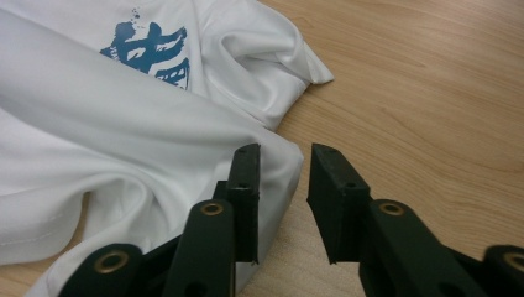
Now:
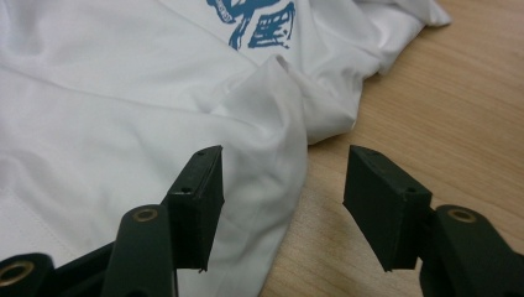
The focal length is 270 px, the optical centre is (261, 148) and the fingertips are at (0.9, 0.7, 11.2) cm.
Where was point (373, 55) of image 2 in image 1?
[258, 119]
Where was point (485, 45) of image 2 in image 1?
[360, 100]
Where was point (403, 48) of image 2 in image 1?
[288, 110]
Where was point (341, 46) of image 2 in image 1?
[230, 108]
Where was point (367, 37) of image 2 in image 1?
[256, 98]
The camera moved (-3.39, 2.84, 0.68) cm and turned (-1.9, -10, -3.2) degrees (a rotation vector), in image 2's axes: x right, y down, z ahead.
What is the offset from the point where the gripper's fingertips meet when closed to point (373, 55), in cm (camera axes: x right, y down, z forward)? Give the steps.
In image 1: (258, 119)
Lens distortion: small
Without the rotation = (258, 119) rotated by (1.9, 10, 3.2) degrees = (308, 111)
Shift in x = 308 − 373 = -65 px
Pixels from centre = 308 − 261 = 47 px
Depth = (focal length × move right − pixels from centre × move ahead) / shift = (270 × (-3.39) − 47 × 0.68) / (-65) = (-915.3 − 31.96) / (-65) = -947.26 / (-65) = 14.6 cm
Right of the camera = (x − centre x) × depth / focal length = (373 − 261) × 14.6 / 270 = 6.1 cm
Down from the camera = (y − centre y) × depth / focal length = (55 − 148) × 14.6 / 270 = -5.0 cm
Offset = (right, down, depth) − fingertips = (6.1, -5.0, 14.6) − (0.9, 0.7, 11.2) = (5.2, -5.7, 3.4) cm
Would closing now pinch that exact spot? no
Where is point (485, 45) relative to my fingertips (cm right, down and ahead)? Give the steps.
In image 1: (360, 100)
Lens distortion: small
Without the rotation = (360, 100) rotated by (1.9, 10, 3.2) degrees = (422, 94)
Shift in x = 422 − 485 = -63 px
Pixels from centre = 422 − 261 = 161 px
Depth = (focal length × move right − pixels from centre × move ahead) / shift = (270 × (-3.39) − 161 × 0.68) / (-63) = (-915.3 − 109.48) / (-63) = -1024.78 / (-63) = 16.3 cm
Right of the camera ≈ 13.7 cm
Down from the camera ≈ -6.3 cm
Offset = (right, down, depth) − fingertips = (13.7, -6.3, 16.3) − (0.9, 0.7, 11.2) = (12.8, -7.0, 5.1) cm
Would closing now pinch that exact spot? no
